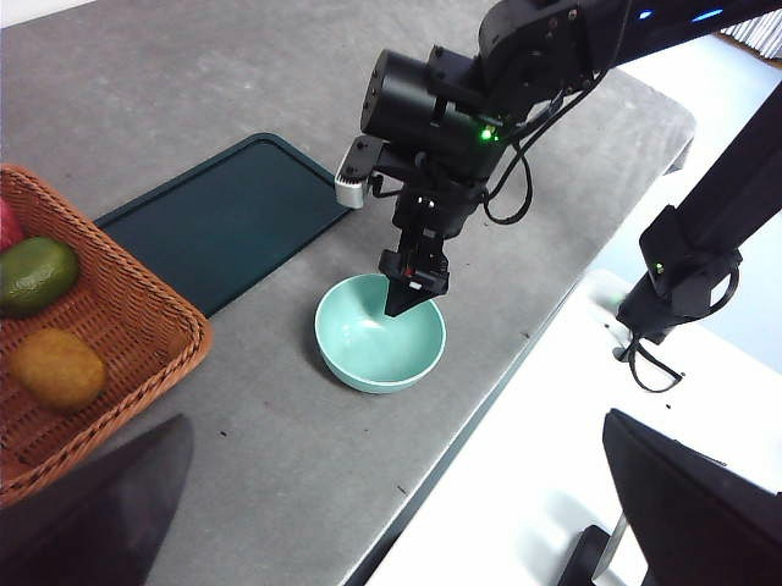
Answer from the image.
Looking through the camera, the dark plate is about 62 cm away.
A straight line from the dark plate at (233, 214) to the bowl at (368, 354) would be 23 cm long.
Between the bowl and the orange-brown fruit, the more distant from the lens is the bowl.
